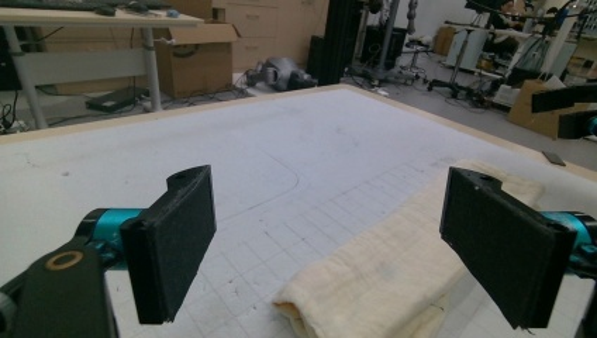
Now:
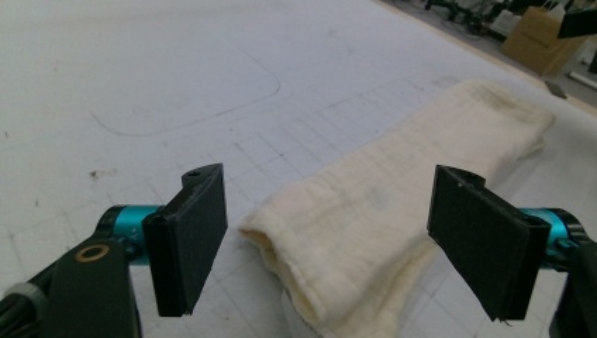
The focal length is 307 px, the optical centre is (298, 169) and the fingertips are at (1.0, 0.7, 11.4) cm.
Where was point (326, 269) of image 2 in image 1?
[345, 332]
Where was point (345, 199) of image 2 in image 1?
[358, 273]
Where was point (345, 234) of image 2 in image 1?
[360, 303]
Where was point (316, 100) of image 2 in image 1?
[329, 190]
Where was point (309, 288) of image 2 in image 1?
out of view
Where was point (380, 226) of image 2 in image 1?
[389, 294]
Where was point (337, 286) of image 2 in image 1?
out of view
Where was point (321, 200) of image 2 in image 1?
[338, 275]
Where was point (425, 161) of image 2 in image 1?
[426, 236]
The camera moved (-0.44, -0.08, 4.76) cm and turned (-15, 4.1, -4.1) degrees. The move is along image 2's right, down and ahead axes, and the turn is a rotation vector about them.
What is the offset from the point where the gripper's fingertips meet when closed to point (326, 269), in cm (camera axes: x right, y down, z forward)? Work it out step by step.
In image 1: (345, 332)
Lens distortion: small
With the camera's turn undone = (345, 332) rotated by (15, -4.1, 4.1) degrees = (311, 241)
Parallax in y = 241 - 269 = -28 px
Pixels from centre = 241 - 169 = 72 px
Depth = (focal length * move down - pixels from centre * move ahead) / parallax = (307 * (-0.08) - 72 * 4.76) / (-28) = (-24.56 - 342.72) / (-28) = -367.28 / (-28) = 13.1 cm
Right of the camera = (x - centre x) * depth / focal length = (326 - 298) * 13.1 / 307 = 1.2 cm
Down from the camera = (y - centre y) * depth / focal length = (269 - 169) * 13.1 / 307 = 4.3 cm
From the fingertips = (right, down, depth) - fingertips = (1.2, 4.3, 13.1) - (1.0, 0.7, 11.4) = (0.2, 3.6, 1.7) cm
Between the fingers? no
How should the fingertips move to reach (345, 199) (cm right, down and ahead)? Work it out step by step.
In image 1: (358, 273)
Lens distortion: small
With the camera's turn undone = (358, 273) rotated by (15, -4.1, 4.1) degrees = (329, 191)
Parallax in x = 329 - 345 = -16 px
Pixels from centre = 329 - 298 = 31 px
Depth = (focal length * move right - pixels from centre * move ahead) / parallax = (307 * (-0.44) - 31 * 4.76) / (-16) = (-135.08 - 147.56) / (-16) = -282.64 / (-16) = 17.7 cm
Right of the camera = (x - centre x) * depth / focal length = (345 - 298) * 17.7 / 307 = 2.7 cm
Down from the camera = (y - centre y) * depth / focal length = (199 - 169) * 17.7 / 307 = 1.7 cm
From the fingertips = (right, down, depth) - fingertips = (2.7, 1.7, 17.7) - (1.0, 0.7, 11.4) = (1.7, 1.0, 6.3) cm
Between the fingers? no
